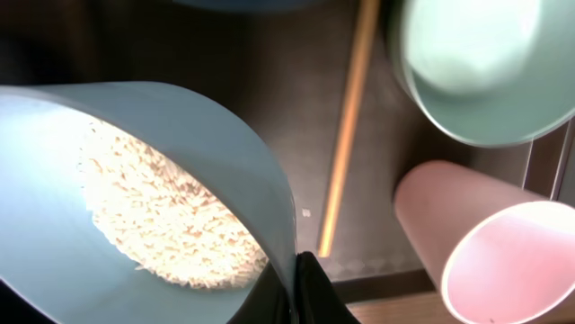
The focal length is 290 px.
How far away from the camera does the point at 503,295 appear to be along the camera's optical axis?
0.163 m

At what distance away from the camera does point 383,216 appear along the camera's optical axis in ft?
0.746

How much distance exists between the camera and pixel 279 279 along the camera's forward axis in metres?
0.072

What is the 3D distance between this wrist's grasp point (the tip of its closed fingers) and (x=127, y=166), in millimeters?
74

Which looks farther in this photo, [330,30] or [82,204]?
[330,30]

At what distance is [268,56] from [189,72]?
0.164 feet

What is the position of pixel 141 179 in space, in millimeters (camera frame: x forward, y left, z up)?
(117, 60, -7)

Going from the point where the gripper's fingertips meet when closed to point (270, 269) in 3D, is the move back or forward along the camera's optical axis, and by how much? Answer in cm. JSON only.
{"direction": "back", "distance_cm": 1.8}

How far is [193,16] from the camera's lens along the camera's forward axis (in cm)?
17.0

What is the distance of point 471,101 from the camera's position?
192 mm

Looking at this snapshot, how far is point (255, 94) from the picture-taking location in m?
0.188

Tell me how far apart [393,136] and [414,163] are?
0.091 ft

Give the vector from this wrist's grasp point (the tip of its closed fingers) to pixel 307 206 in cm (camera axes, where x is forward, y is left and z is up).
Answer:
(12.3, -1.4, 0.1)

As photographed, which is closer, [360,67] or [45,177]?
[45,177]

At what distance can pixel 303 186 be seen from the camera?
0.213 m

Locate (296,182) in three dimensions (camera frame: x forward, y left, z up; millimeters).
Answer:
(211, -4, -14)

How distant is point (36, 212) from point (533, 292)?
0.236 m

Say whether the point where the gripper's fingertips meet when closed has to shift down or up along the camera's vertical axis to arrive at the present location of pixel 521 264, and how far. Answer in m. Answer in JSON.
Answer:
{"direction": "down", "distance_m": 0.025}

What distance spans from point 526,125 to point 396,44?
0.087 meters

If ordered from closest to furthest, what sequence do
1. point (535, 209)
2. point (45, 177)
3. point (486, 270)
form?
1. point (45, 177)
2. point (535, 209)
3. point (486, 270)

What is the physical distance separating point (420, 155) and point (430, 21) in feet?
0.292

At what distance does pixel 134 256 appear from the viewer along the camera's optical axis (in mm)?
129

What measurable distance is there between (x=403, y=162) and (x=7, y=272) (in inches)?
8.52

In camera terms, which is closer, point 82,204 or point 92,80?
point 82,204

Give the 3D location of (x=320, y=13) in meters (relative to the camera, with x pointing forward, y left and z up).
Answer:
(0.176, -0.018, 0.090)

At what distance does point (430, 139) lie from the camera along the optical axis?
210 millimetres

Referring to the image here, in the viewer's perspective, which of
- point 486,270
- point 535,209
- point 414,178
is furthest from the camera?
point 414,178
